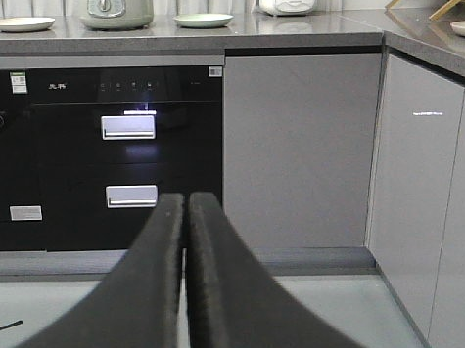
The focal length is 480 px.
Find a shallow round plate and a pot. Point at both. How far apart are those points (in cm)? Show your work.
Shallow round plate: at (13, 24), depth ≈ 152.8 cm
Pot: at (108, 8), depth ≈ 148.2 cm
Offset across the image ≈ 30.8 cm
Depth offset = 152.8 - 148.2 = 4.6 cm
Straight-line distance = sqrt(offset across the image^2 + depth offset^2) = sqrt(30.8^2 + 4.6^2) = 31.1 cm
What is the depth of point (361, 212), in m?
1.576
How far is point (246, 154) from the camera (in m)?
1.517
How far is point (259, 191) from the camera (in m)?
1.555
